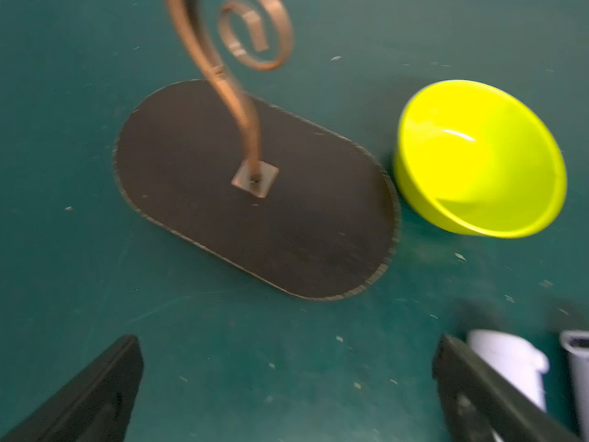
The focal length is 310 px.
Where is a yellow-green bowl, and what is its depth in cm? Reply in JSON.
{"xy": [481, 175], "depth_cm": 24.8}
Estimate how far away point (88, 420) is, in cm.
7.3
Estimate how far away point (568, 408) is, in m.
0.205
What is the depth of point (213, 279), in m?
0.212
